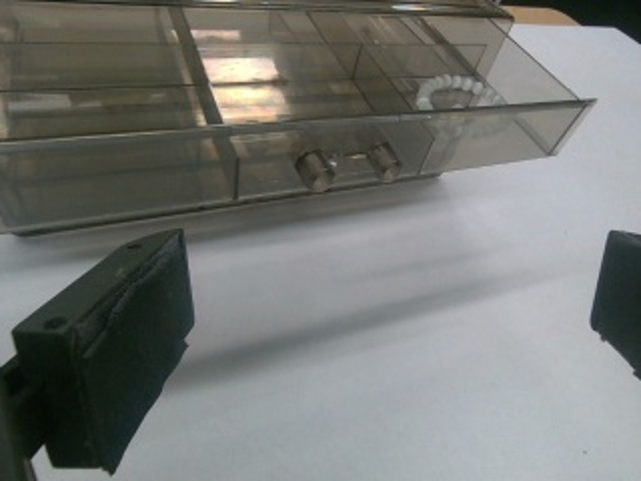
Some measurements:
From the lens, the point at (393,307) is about 21.1 cm away.
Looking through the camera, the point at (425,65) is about 21.2 cm away.
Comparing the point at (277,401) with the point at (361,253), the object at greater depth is the point at (361,253).
